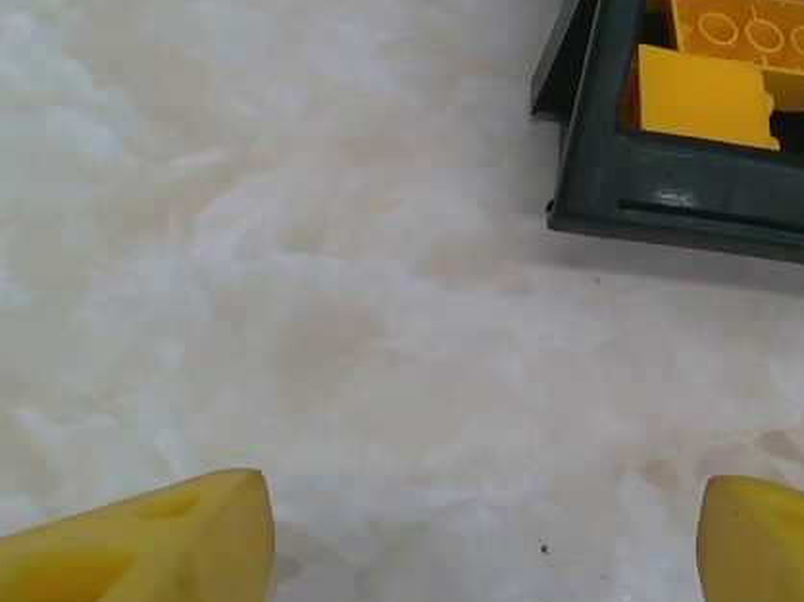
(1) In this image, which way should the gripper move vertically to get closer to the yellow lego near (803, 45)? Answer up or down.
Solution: up
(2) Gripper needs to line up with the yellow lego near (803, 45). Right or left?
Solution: right
